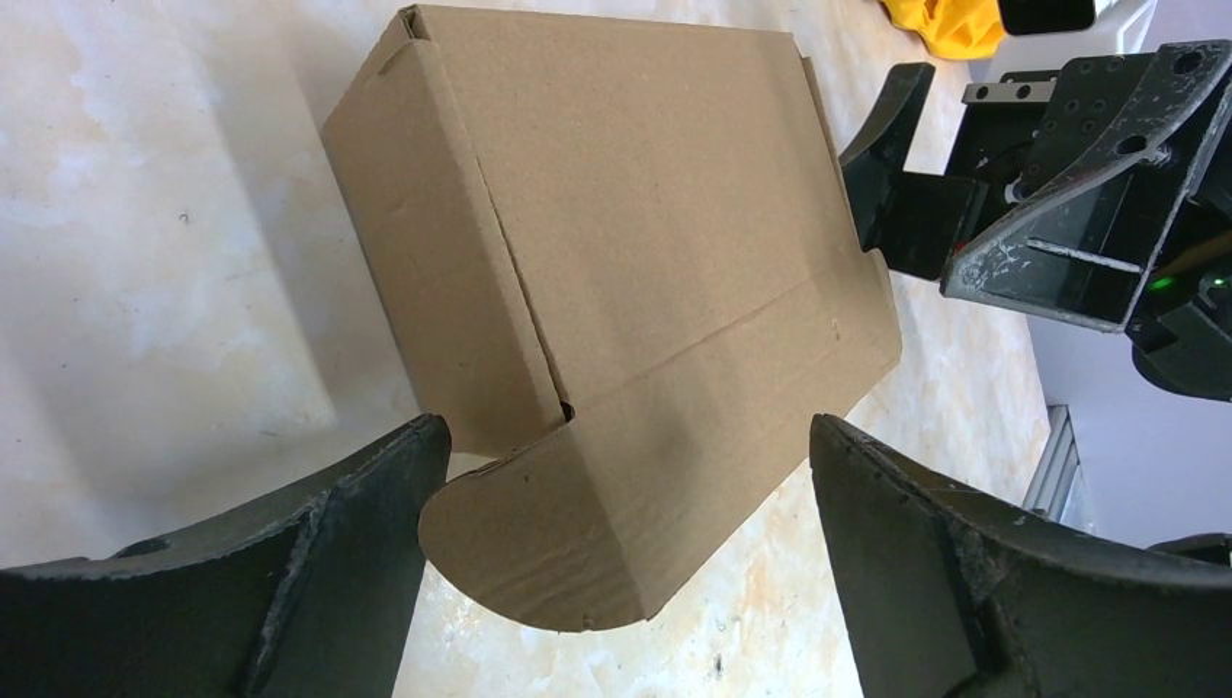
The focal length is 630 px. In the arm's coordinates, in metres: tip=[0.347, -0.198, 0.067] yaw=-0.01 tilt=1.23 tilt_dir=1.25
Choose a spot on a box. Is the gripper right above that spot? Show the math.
Box: pixel (635, 294)
Going straight down, the gripper lands at: (626, 430)
Offset right in the image ~ -0.001 m
Offset up in the image ~ 0.032 m
Image right, in the arm's axes = (cos(yaw), sin(yaw)) = (cos(-0.01), sin(-0.01)) = (1.000, -0.010)
Image up, in the arm's axes = (-sin(yaw), cos(yaw)) = (0.010, 1.000)
Move = offset right * image right + offset up * image up = -0.001 * (1.000, -0.010) + 0.032 * (0.010, 1.000) = (-0.001, 0.032) m
Target = tip + move = (0.347, -0.198) + (-0.001, 0.032) = (0.346, -0.166) m
Length of the move = sqrt((-0.001)**2 + 0.032**2) = 0.032 m
Lined up (within 0.02 m)? 0.032 >= 0.02, so no
